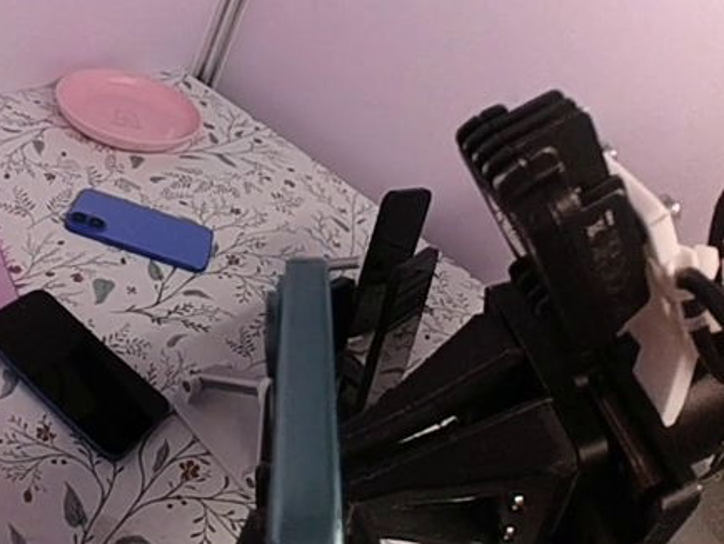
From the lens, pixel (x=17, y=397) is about 34 centimeters away.
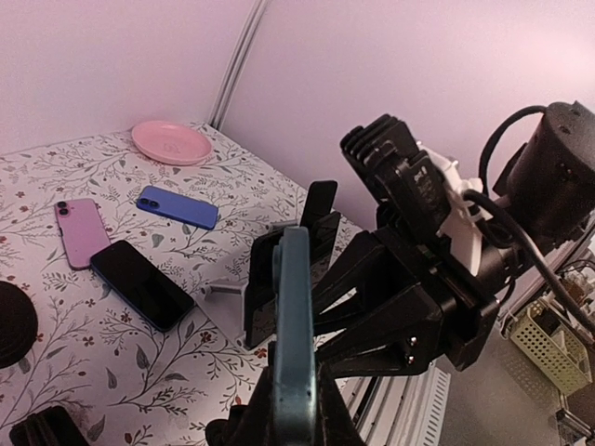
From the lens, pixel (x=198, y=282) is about 44 centimeters away.
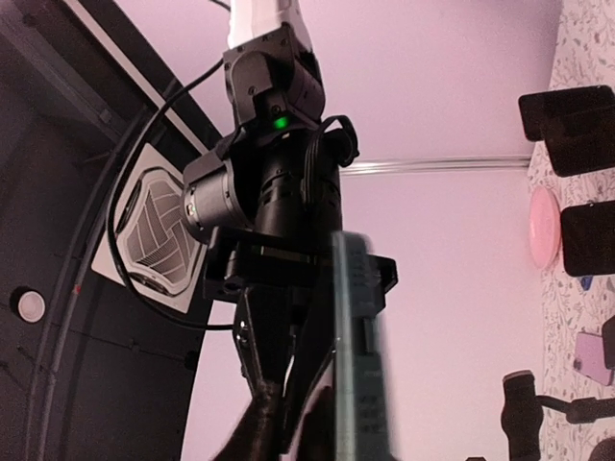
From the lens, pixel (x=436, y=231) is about 85 centimeters away.
